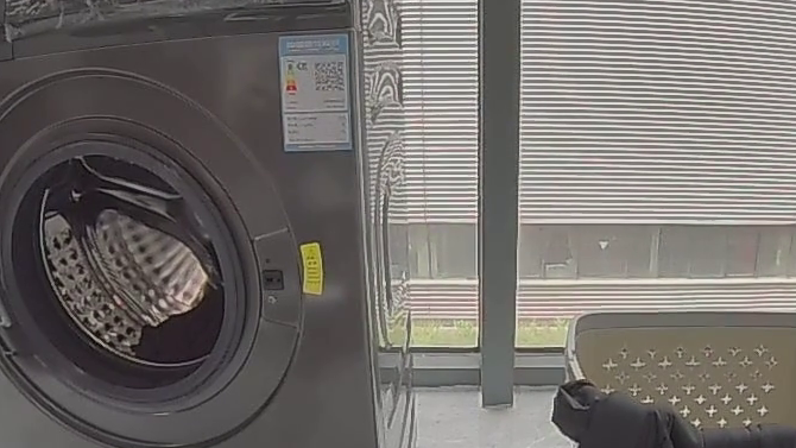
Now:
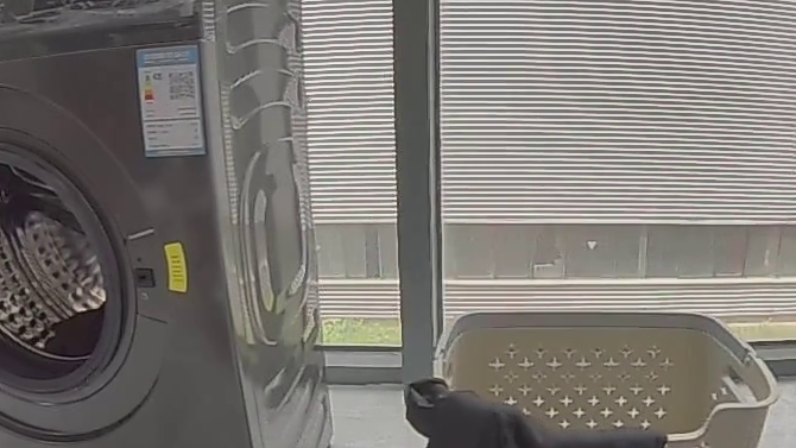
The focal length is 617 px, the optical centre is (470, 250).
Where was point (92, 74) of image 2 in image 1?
[224, 61]
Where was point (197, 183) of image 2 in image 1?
[340, 179]
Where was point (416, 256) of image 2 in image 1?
[497, 255]
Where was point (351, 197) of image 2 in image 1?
[427, 196]
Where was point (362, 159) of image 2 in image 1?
[441, 158]
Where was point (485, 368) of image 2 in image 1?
[600, 369]
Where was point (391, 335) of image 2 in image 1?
[463, 336]
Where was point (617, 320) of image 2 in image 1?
[726, 319]
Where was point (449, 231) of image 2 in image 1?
[525, 230]
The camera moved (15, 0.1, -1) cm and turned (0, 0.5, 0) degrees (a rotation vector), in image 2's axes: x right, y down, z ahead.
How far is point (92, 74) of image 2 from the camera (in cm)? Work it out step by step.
Same point in image 1: (224, 61)
Lens distortion: too large to triangulate
Depth by eye ≈ 56.4 cm
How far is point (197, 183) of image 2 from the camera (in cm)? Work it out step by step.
Same point in image 1: (340, 179)
Lens distortion: too large to triangulate
Depth by eye ≈ 60.3 cm
